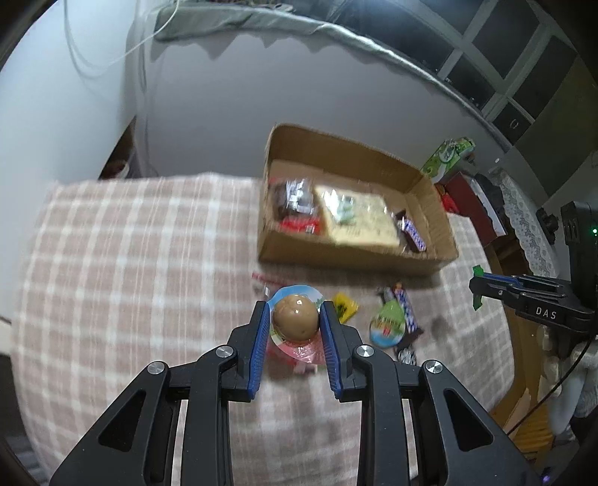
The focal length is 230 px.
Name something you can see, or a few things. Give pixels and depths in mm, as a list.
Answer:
- box (355, 258): 225 mm

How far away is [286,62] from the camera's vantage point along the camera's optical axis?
0.46 metres

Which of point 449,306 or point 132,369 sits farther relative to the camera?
point 449,306

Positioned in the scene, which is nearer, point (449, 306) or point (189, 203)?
point (189, 203)

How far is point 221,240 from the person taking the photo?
235 millimetres

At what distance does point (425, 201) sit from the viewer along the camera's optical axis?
1.065ft

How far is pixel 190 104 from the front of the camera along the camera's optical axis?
1.675 feet

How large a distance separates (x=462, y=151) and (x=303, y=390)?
3.196 feet

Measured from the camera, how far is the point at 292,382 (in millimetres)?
186

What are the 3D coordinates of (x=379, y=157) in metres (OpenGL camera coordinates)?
(0.127, 0.137, -0.311)

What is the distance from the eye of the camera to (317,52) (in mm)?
433

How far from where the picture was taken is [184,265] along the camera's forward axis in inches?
8.24

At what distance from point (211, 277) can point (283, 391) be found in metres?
0.13

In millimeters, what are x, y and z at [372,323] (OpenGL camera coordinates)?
(84, -82, -232)

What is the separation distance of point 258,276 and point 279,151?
17.6 centimetres

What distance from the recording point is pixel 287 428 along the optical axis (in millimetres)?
161

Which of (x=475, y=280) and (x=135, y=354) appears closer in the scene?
(x=135, y=354)

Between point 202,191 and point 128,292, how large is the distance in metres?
0.14
